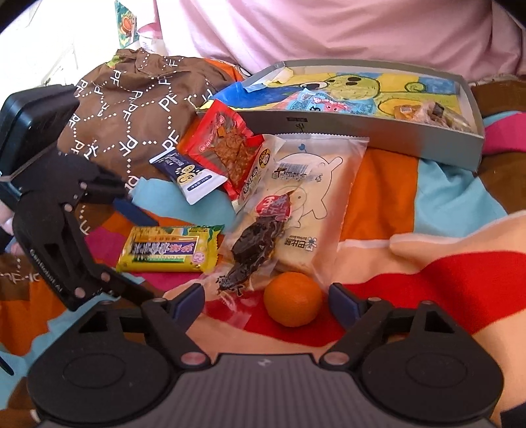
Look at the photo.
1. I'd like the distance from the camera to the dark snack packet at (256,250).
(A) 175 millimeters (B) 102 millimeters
(A)
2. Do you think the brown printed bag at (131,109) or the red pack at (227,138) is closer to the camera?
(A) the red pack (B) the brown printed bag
(A)
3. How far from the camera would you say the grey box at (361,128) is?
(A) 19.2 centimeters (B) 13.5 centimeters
(A)
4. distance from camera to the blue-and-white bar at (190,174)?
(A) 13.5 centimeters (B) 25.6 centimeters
(B)
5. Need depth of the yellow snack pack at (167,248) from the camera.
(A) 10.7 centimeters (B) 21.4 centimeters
(B)
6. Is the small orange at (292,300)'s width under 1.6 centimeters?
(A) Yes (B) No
(B)
